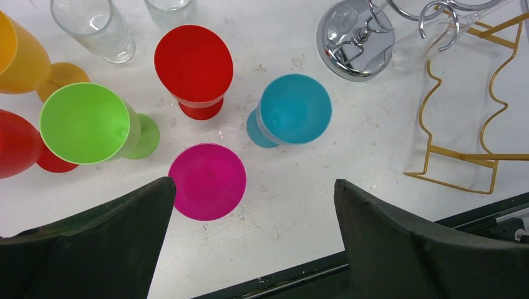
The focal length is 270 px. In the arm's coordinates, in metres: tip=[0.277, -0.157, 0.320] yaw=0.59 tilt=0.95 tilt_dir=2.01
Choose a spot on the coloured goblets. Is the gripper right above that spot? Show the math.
Coloured goblets: pixel (215, 184)
Where the gripper would land: (233, 175)
Offset right in the picture: about -0.018 m
Offset up in the picture: about -0.009 m
Picture right, in the arm's axes = (cos(yaw), sin(yaw)) = (cos(0.59), sin(0.59)) = (0.831, 0.556)
Picture up, in the arm's axes = (-sin(yaw), cos(yaw)) = (-0.556, 0.831)
Move = offset right * picture right + offset up * picture up = -0.018 * (0.831, 0.556) + (-0.009) * (-0.556, 0.831) = (-0.010, -0.017) m
Target = tip + move = (0.277, -0.157) + (-0.010, -0.017) = (0.267, -0.174) m
Distance to move = sqrt((-0.010)^2 + (-0.017)^2) = 0.01972 m
Lined up (within 0.02 m)? 0.01972 < 0.02, so yes
